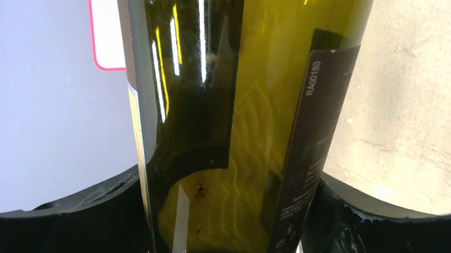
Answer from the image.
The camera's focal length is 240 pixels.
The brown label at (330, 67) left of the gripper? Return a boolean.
false
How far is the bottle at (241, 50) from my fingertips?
101 mm
